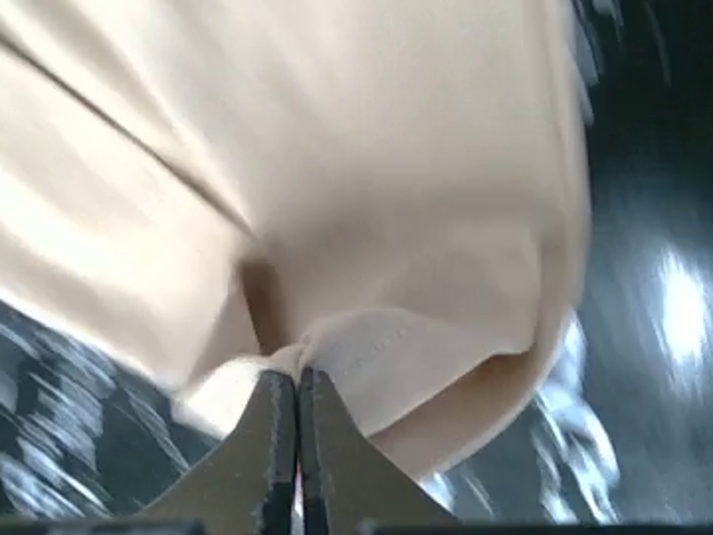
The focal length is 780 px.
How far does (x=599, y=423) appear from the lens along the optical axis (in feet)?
0.744

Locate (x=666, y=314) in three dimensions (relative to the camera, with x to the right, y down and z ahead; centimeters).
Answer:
(8.1, 1.2, 20.9)

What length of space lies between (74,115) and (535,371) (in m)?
0.165

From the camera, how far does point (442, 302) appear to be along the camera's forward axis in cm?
22.2

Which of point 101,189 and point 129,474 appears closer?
point 101,189

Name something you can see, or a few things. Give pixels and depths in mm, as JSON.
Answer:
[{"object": "tan cloth", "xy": [319, 102], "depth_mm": 219}]

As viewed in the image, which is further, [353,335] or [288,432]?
[353,335]

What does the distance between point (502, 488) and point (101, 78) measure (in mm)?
180

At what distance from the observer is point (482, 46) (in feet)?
0.650

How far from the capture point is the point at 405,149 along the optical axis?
215mm

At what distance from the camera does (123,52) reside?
0.762ft

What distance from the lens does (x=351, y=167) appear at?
22.3cm

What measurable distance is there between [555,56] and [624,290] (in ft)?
0.210

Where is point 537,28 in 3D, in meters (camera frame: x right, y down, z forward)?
(0.044, -0.058, 0.192)

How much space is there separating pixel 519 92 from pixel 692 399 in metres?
0.095

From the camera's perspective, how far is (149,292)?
26.4 centimetres

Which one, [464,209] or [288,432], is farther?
[464,209]

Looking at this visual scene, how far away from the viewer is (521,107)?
0.200 meters
